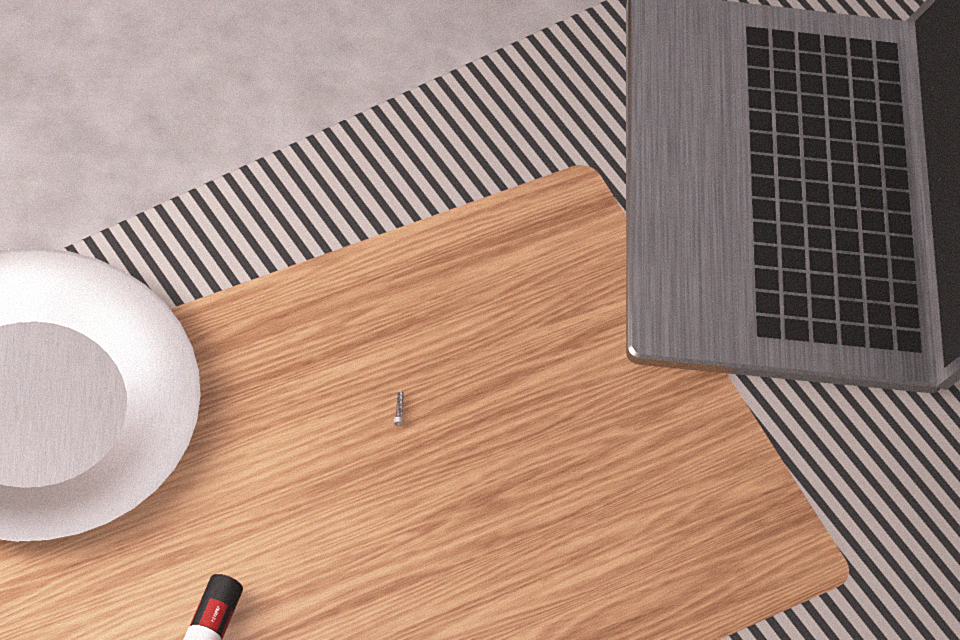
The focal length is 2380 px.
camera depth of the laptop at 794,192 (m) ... 1.63
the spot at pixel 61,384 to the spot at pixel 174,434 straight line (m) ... 0.08
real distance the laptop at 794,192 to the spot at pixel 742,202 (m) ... 0.04
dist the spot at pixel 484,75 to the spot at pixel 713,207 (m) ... 0.19
